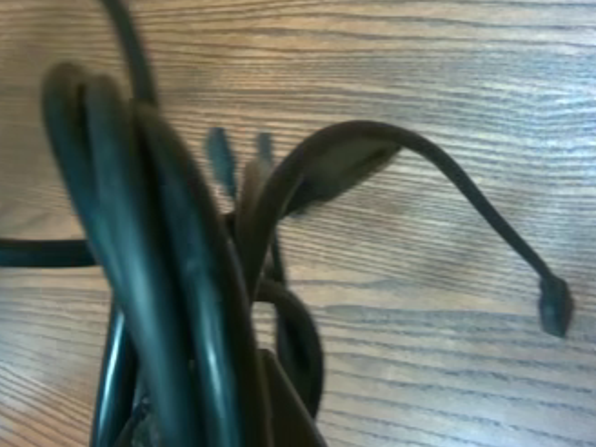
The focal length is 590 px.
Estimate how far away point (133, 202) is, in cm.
7.1
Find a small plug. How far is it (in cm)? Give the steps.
Position in the image: (558, 307)
Endpoints: (556, 277), (556, 335)
Size in the image = 335 − 277 = 58 px
Actual size ≈ 2.4 cm
Distance = focal length × actual size / size in the image = 590 × 2.4 / 58 = 24.4 cm
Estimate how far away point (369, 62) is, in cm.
29.5
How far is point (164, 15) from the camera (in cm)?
37.1
